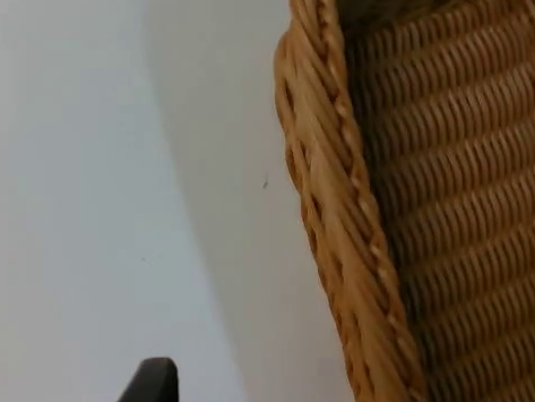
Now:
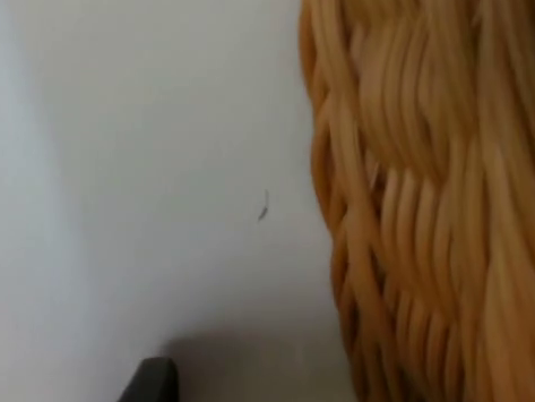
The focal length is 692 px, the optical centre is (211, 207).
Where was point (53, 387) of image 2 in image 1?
[170, 245]
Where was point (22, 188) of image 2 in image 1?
[158, 155]
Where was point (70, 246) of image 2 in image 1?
[178, 181]
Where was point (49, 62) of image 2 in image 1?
[170, 103]
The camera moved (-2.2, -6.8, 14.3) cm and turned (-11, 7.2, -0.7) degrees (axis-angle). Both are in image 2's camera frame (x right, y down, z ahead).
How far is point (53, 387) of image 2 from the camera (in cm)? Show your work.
In image 1: (170, 245)
Lens distortion: small
With the camera's turn undone = (170, 245) rotated by (11, -7.2, 0.7) degrees = (81, 110)
Disparity in y = 110 - 387 = -277 px
Pixels from centre = 110 - 207 = -97 px
Depth = (focal length · move down - pixels from centre · move ahead) / disparity = (692 · (-6.8) - (-97) · 14.3) / (-277) = (-4705.6 - (-1387.1)) / (-277) = -3318.5 / (-277) = 12.0 cm
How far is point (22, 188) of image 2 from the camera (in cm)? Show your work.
In image 1: (158, 155)
Lens distortion: small
With the camera's turn undone = (158, 155) rotated by (11, -7.2, 0.7) degrees = (67, 14)
Disparity in y = 14 - 188 = -174 px
Pixels from centre = 14 - 207 = -193 px
Depth = (focal length · move down - pixels from centre · move ahead) / disparity = (692 · (-6.8) - (-193) · 14.3) / (-174) = (-4705.6 - (-2759.9)) / (-174) = -1945.7 / (-174) = 11.2 cm
